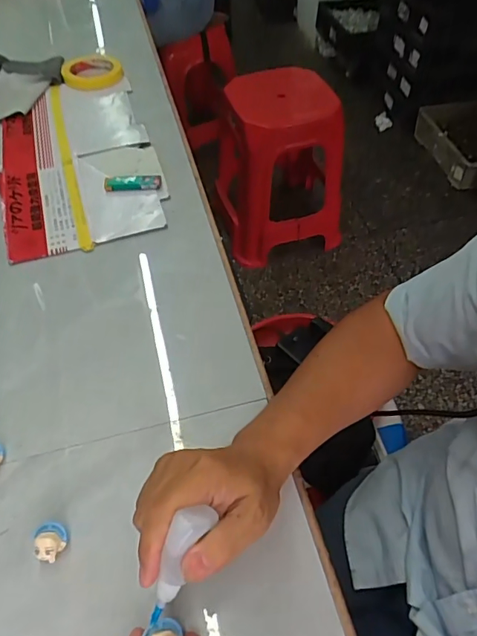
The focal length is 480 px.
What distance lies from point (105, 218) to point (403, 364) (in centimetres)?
41.2

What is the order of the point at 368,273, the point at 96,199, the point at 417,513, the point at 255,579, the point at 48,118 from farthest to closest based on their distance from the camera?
the point at 368,273 > the point at 48,118 > the point at 96,199 > the point at 417,513 > the point at 255,579

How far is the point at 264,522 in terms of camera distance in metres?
0.34

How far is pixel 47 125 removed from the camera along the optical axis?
76.6cm

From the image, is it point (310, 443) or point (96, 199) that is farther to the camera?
point (96, 199)

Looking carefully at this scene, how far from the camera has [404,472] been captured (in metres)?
0.57

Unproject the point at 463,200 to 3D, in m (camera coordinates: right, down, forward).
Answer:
(0.800, -0.416, 1.710)

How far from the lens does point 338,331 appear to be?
0.49 metres

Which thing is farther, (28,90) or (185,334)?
(28,90)

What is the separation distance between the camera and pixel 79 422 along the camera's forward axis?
0.48 meters

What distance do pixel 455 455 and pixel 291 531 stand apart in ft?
0.62

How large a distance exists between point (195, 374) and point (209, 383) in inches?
0.71

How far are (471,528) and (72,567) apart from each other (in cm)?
33.3

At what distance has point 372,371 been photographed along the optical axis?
18.27 inches

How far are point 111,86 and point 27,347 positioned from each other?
1.806 feet

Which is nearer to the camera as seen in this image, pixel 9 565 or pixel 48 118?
pixel 9 565

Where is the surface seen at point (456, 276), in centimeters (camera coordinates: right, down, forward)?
(18.3, -3.5, 40.3)

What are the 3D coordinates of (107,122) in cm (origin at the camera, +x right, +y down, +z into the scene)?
(-22.9, -34.1, 84.1)

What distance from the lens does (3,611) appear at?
1.238 ft

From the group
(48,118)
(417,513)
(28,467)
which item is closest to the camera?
(28,467)

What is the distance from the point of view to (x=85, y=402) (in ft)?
1.62

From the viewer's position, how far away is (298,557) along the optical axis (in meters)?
0.41

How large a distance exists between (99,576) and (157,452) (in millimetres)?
112
